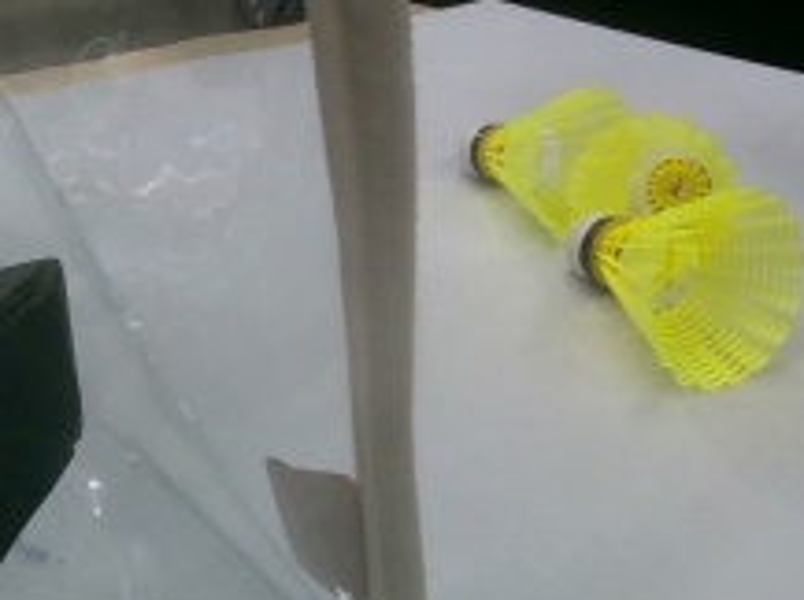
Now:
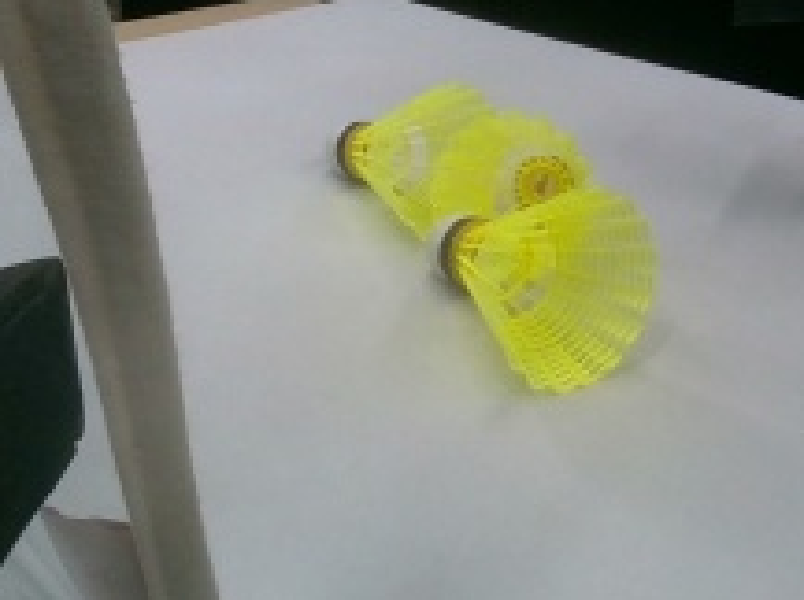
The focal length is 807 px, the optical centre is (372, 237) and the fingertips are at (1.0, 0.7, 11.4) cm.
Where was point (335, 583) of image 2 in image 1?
[499, 557]
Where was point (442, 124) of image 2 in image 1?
[578, 126]
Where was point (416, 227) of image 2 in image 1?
[554, 227]
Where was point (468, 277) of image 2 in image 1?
[611, 275]
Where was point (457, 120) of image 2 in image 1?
[594, 122]
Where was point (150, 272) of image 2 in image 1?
[406, 241]
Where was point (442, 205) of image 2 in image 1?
[578, 206]
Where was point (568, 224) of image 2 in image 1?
[714, 224]
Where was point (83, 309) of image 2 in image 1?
[345, 275]
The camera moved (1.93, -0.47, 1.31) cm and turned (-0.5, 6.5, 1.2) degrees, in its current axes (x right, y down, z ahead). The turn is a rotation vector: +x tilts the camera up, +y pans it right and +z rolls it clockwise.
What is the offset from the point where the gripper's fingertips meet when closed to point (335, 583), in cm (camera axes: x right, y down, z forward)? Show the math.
Same point in image 1: (499, 557)
Lens distortion: small
Without the rotation = (499, 557) rotated by (0.5, -6.5, -1.2) degrees = (413, 543)
Parallax in x = 413 - 335 = 78 px
Pixels from centre = 413 - 372 = 41 px
Depth = (focal length * move right - pixels from centre * move ahead) / parallax = (807 * 1.93 - 41 * 1.31) / 78 = (1557.51 - 53.71) / 78 = 1503.8 / 78 = 19.3 cm
Right of the camera = (x - centre x) * depth / focal length = (335 - 372) * 19.3 / 807 = -0.9 cm
Down from the camera = (y - centre y) * depth / focal length = (583 - 237) * 19.3 / 807 = 8.3 cm
Offset = (right, down, depth) - fingertips = (-0.9, 8.3, 19.3) - (1.0, 0.7, 11.4) = (-1.9, 7.6, 7.9) cm
Between the fingers? no
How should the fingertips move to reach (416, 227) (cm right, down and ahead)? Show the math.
Same point in image 1: (554, 227)
Lens distortion: small
Without the rotation = (554, 227) rotated by (0.5, -6.5, -1.2) degrees = (460, 217)
Parallax in x = 460 - 416 = 44 px
Pixels from centre = 460 - 372 = 88 px
Depth = (focal length * move right - pixels from centre * move ahead) / parallax = (807 * 1.93 - 88 * 1.31) / 44 = (1557.51 - 115.28) / 44 = 1442.23 / 44 = 32.8 cm
Right of the camera = (x - centre x) * depth / focal length = (416 - 372) * 32.8 / 807 = 1.8 cm
Down from the camera = (y - centre y) * depth / focal length = (227 - 237) * 32.8 / 807 = -0.4 cm
Offset = (right, down, depth) - fingertips = (1.8, -0.4, 32.8) - (1.0, 0.7, 11.4) = (0.8, -1.1, 21.4) cm
Between the fingers? no
